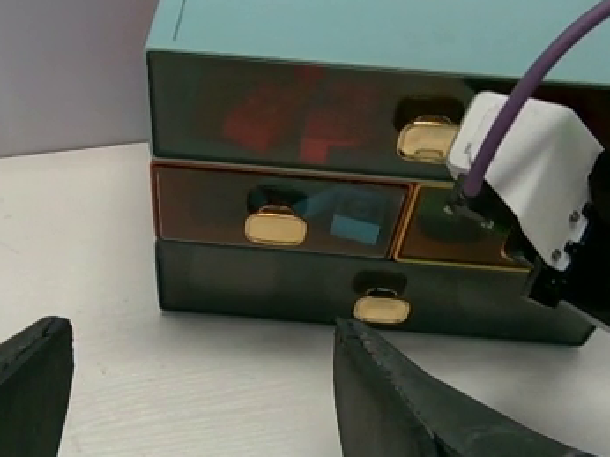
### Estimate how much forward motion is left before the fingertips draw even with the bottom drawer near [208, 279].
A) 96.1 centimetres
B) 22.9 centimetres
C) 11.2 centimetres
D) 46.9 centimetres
B)

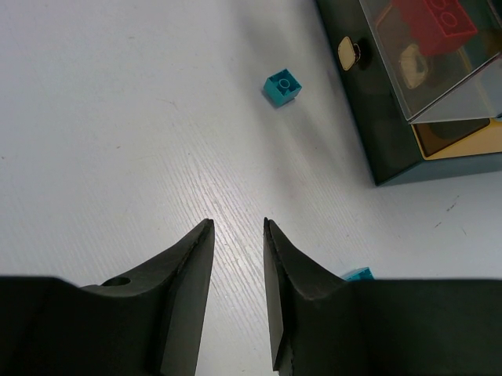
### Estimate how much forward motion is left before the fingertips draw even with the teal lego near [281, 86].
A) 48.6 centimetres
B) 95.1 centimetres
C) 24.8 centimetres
C)

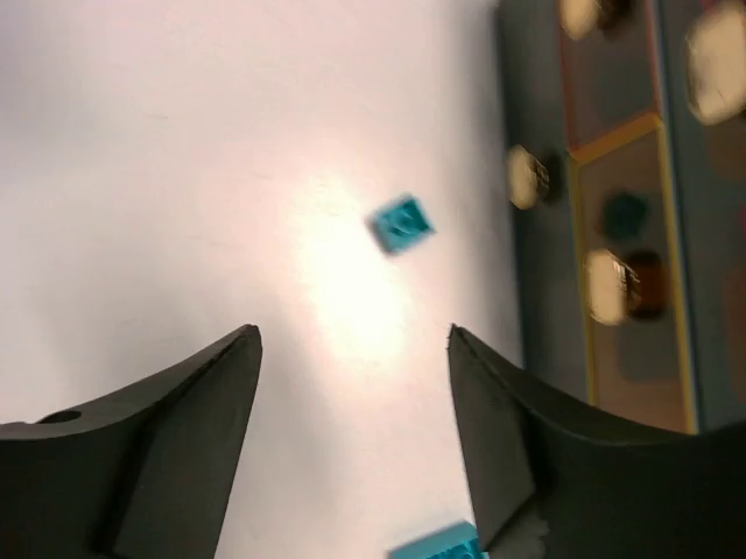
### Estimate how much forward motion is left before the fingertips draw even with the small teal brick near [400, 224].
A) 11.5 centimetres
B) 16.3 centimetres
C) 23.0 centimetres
B)

